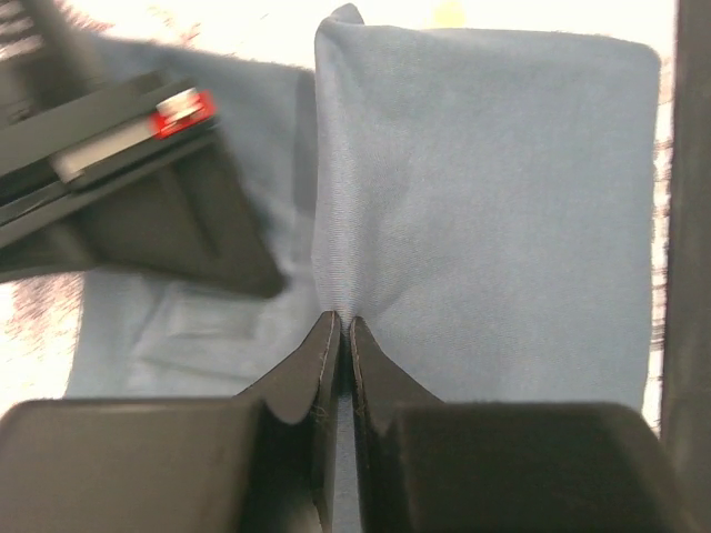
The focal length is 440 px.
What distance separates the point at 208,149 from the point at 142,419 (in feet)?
0.46

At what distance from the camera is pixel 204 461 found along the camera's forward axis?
0.101 ft

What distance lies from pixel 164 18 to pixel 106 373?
0.18 metres

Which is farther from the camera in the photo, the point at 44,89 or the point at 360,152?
the point at 360,152

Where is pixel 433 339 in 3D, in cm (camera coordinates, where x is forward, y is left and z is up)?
(18.5, -3.7, -2.9)

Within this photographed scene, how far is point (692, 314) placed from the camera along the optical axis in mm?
222

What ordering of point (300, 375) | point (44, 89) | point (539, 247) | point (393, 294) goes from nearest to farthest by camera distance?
point (300, 375)
point (44, 89)
point (393, 294)
point (539, 247)

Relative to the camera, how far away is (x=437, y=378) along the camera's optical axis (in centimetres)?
18.6

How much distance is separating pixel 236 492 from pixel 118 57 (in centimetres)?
24.4

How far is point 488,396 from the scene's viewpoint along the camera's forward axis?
191 mm

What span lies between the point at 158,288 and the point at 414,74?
156 mm

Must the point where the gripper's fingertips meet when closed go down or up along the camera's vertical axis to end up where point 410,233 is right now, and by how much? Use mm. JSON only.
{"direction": "up", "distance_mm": 33}

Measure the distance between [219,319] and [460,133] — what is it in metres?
0.14

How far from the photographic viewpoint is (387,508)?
0.04m

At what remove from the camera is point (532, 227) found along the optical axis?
0.643ft

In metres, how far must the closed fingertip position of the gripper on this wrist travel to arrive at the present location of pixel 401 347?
0.04

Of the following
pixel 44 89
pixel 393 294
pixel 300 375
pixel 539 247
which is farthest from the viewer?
pixel 539 247

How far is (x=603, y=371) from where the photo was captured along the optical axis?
0.20 m

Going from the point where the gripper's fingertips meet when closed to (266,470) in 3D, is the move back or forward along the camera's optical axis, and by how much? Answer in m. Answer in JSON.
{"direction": "back", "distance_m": 0.113}

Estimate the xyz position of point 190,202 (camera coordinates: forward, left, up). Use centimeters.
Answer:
(16.0, 5.8, 2.5)

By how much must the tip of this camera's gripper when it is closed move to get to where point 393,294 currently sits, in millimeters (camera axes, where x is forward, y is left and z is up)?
(26, -20, 8)

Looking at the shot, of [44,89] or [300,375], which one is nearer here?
[300,375]

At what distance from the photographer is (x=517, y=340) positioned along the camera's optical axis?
19.4 cm

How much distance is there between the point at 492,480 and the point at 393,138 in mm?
171

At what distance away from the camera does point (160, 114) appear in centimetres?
13.6

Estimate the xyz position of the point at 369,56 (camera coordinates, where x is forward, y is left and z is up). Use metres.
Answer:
(0.184, -0.010, 0.091)

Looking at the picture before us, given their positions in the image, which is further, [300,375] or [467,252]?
[467,252]
